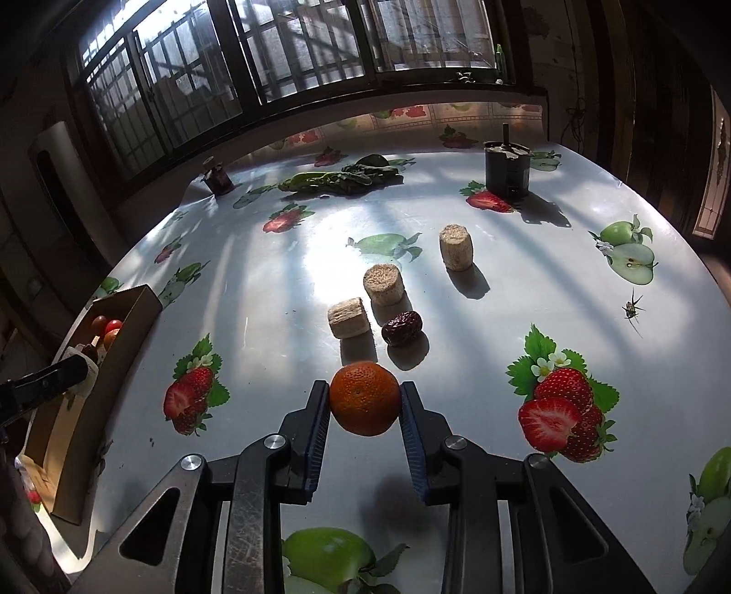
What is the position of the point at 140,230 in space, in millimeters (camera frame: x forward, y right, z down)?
(1458, -1550, -599)

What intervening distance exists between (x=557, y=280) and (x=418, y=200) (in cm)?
19.0

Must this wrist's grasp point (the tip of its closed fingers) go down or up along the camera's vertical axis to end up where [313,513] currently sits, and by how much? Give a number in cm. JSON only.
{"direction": "down", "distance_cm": 6.7}

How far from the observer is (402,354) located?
0.17m

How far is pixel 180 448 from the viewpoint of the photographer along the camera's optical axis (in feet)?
0.51

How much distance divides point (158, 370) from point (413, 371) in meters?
0.23

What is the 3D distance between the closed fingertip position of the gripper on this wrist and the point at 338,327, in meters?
0.06

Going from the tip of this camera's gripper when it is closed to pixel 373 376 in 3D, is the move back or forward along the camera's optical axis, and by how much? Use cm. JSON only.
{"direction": "back", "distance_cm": 2.1}

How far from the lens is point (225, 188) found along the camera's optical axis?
57.9cm

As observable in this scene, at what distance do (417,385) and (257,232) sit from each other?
0.966ft

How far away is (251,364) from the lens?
195mm

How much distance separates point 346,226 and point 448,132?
1.205ft

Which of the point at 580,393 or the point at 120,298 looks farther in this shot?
the point at 120,298

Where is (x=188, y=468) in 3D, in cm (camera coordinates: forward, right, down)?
(5.9, -4.8, 4.2)

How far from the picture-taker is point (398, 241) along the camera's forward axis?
259 mm

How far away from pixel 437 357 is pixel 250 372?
13.0cm

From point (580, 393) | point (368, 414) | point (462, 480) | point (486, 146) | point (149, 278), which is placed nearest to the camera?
point (462, 480)

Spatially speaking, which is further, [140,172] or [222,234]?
[140,172]

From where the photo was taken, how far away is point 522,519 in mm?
51

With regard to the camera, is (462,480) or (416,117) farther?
(416,117)

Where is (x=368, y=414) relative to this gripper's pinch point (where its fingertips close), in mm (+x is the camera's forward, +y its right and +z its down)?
(-27, 2, 1)

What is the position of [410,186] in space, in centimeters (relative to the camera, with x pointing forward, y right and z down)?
(33.9, 6.5, -17.0)

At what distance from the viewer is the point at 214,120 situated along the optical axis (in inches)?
45.37

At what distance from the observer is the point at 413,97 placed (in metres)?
0.86

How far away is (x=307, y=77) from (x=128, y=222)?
1550 mm

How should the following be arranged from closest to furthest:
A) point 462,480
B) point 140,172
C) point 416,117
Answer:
point 462,480 < point 416,117 < point 140,172

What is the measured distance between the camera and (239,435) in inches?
6.19
